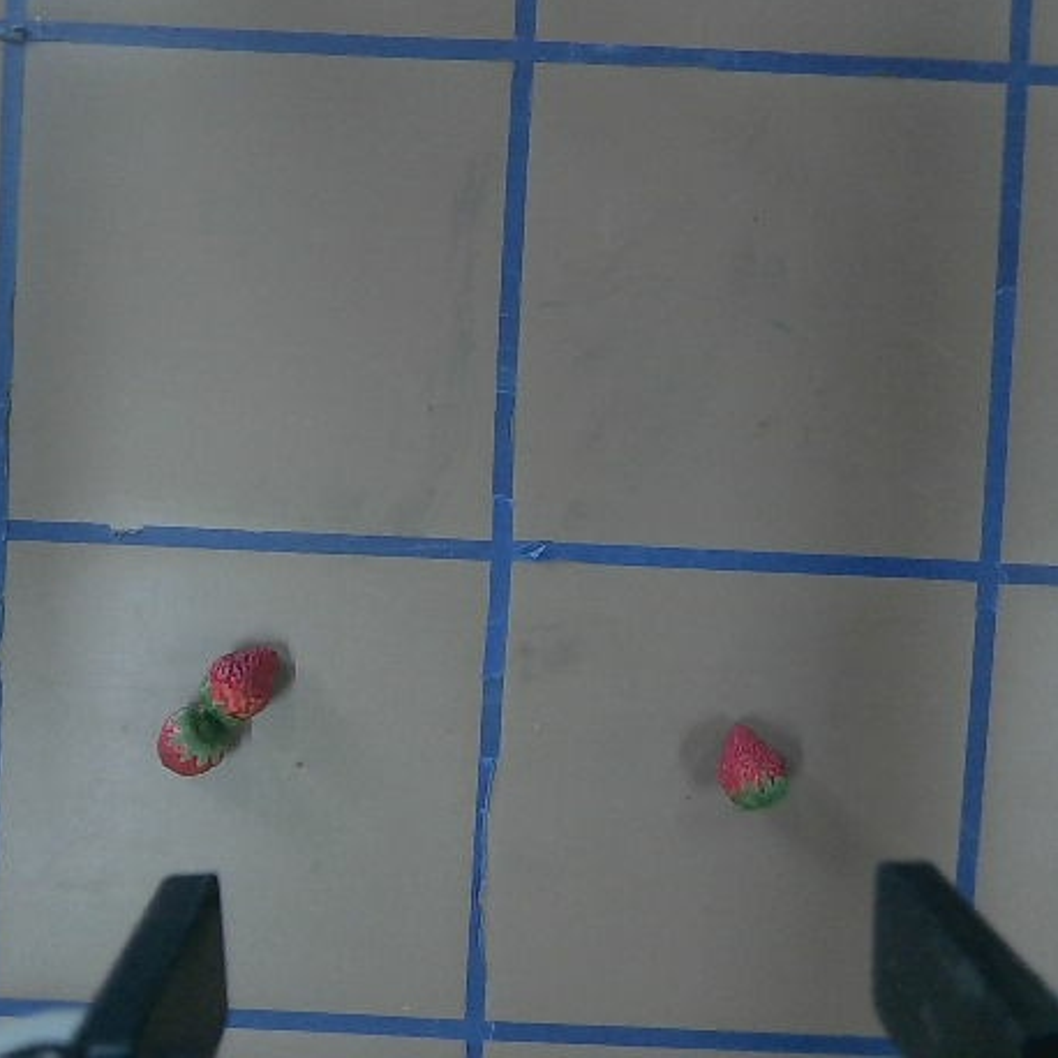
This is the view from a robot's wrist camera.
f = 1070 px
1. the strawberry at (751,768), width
Around 3.2 centimeters
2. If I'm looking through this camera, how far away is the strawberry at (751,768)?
Around 49.5 centimeters
